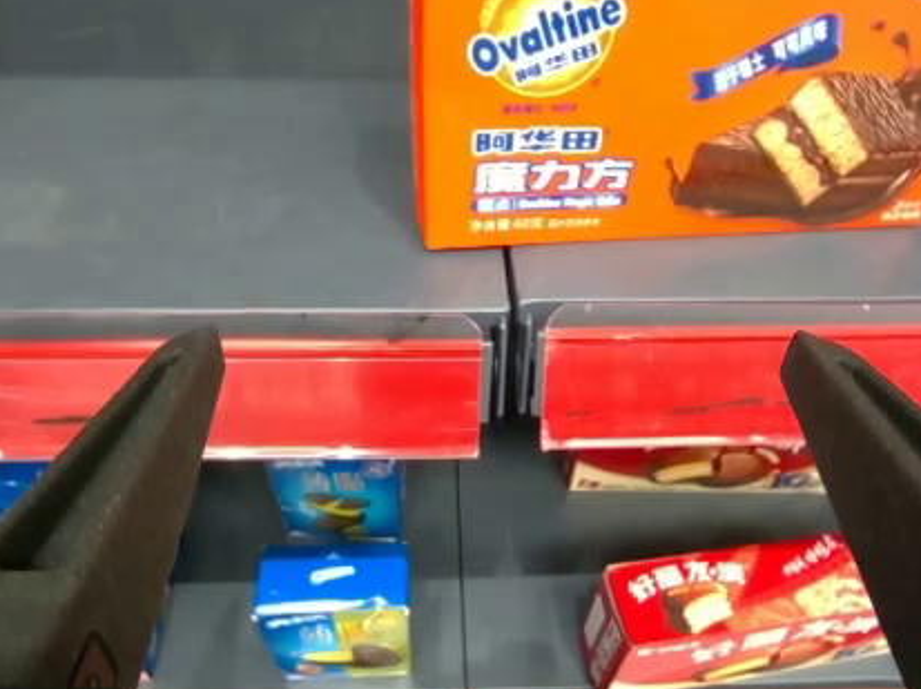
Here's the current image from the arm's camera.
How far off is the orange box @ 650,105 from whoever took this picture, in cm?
Around 20.8cm.

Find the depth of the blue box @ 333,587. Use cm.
That's 45.5cm.

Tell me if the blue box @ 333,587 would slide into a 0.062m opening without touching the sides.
No.

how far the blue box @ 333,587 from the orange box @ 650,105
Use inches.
About 13.8in.

